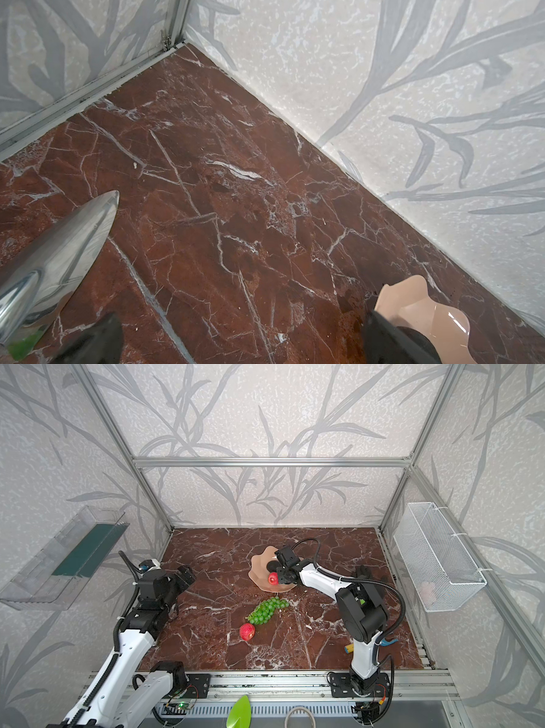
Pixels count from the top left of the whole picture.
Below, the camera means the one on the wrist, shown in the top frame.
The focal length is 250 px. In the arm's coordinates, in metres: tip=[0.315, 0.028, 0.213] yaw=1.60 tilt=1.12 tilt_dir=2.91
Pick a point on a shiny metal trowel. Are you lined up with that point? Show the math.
Shiny metal trowel: at (53, 263)
Going straight down, the gripper lands at: (143, 350)
Offset right in the picture: about -0.095 m
Offset up in the picture: about 0.063 m
Picture right, in the arm's axes = (cos(yaw), sin(yaw)) = (cos(1.60), sin(1.60)) = (-0.029, 1.000)
Picture up, in the arm's axes = (-sin(yaw), cos(yaw)) = (-1.000, -0.029)
Move = offset right * picture right + offset up * picture up = -0.095 * (-0.029, 1.000) + 0.063 * (-1.000, -0.029) = (-0.060, -0.097) m
New position = tip + move = (0.315, 0.028) + (-0.060, -0.097) = (0.255, -0.069) m
Length of the move = sqrt((-0.060)^2 + (-0.097)^2) = 0.114 m
Lined up (within 0.02 m)? 0.114 >= 0.02, so no
